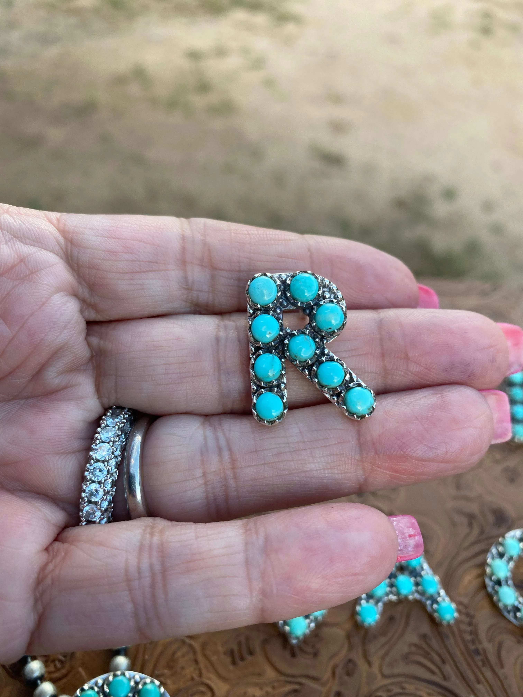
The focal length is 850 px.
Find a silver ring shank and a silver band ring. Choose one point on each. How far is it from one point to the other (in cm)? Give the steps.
Silver ring shank: pixel (135, 469), depth ≈ 15.4 cm
Silver band ring: pixel (104, 466), depth ≈ 15.3 cm
Difference in the image plane ≈ 0.6 cm
Depth difference = 15.4 - 15.3 = 0.1 cm
Distance = √(difference in the image plane² + depth difference²) = √(0.6² + 0.1²) = 0.6 cm
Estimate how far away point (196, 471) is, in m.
0.155
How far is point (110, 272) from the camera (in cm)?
16.7
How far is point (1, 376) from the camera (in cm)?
15.8
